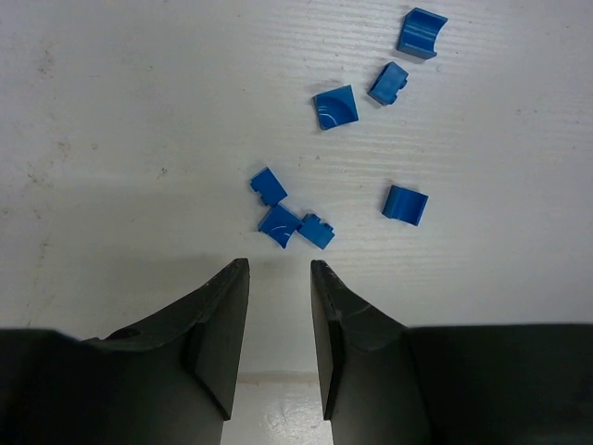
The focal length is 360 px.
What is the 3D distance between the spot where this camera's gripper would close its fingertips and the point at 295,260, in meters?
0.032

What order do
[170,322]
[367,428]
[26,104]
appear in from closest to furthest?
[367,428]
[170,322]
[26,104]

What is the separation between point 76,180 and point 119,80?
0.048 m

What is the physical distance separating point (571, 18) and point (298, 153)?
0.142 m

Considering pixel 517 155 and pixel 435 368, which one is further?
pixel 517 155

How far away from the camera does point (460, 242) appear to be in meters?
0.190

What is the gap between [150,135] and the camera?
159 millimetres

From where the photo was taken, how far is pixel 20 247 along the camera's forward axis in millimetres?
164

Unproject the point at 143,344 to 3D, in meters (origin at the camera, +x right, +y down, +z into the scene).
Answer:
(-0.028, 0.021, 0.065)

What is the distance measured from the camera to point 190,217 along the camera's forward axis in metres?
0.170

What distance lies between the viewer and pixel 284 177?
0.559ft

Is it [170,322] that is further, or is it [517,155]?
[517,155]

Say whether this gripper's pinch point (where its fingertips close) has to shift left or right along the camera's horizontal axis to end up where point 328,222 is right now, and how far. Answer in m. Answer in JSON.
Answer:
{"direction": "right", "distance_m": 0.021}

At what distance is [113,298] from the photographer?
17.5 centimetres

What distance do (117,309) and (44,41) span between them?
120 millimetres

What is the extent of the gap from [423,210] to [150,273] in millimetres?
138

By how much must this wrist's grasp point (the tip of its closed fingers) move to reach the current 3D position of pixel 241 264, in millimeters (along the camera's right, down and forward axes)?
(-16, -2, -12)

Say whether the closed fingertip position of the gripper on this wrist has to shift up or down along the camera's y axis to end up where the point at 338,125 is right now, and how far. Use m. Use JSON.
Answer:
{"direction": "up", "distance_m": 0.063}

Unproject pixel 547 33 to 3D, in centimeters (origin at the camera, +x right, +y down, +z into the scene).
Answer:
(11.7, -9.1, 16.8)

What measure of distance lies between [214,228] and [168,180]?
3.0cm

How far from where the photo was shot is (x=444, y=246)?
7.44 inches

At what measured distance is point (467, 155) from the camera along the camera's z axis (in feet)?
0.585

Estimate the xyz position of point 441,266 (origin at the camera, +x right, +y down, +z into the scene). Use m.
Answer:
(0.076, 0.021, 0.192)

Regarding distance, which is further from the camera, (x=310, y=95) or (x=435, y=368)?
(x=310, y=95)

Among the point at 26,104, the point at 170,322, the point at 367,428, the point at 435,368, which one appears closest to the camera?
the point at 435,368

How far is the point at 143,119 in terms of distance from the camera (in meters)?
0.157

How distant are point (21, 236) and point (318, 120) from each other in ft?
0.476
